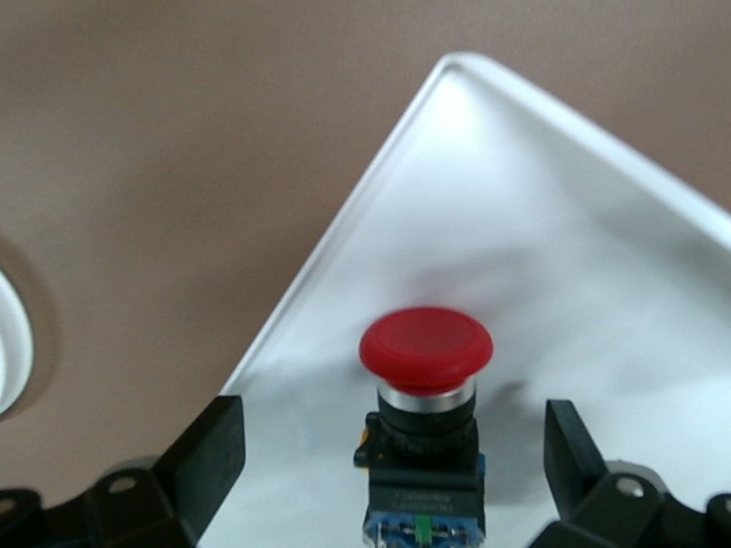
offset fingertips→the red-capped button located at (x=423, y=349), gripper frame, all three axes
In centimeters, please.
Estimate: 0.8 cm to the right, 2.4 cm up and 0.8 cm back.
